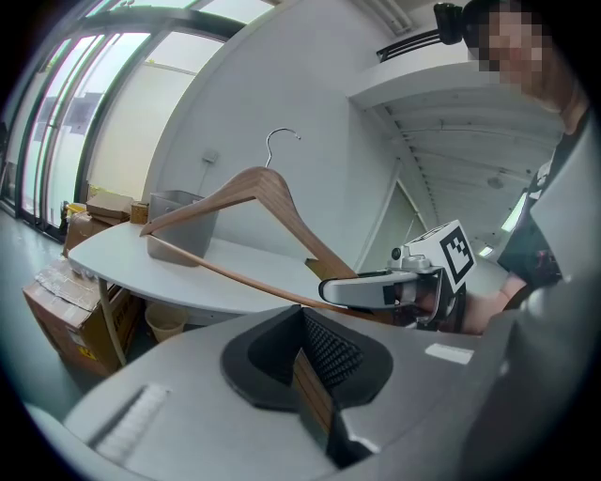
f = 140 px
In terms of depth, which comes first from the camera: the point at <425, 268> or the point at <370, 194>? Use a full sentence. In this photo, of the point at <425, 268> and the point at <370, 194>, the one closer to the camera is the point at <425, 268>.
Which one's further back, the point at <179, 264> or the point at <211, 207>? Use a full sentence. Comparing the point at <211, 207> and the point at <179, 264>, the more distant object is the point at <179, 264>.
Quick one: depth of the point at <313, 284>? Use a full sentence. The distance between the lens and the point at <313, 284> is 812 mm.
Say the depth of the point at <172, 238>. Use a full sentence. The z-distance from the camera to the point at <172, 238> is 406 mm.
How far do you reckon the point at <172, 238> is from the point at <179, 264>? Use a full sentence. Measured point to point, the point at <172, 238> and the point at <179, 264> are 111 mm apart.
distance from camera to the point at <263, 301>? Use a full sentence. The estimated depth of the point at <263, 301> from the camera is 497 mm.
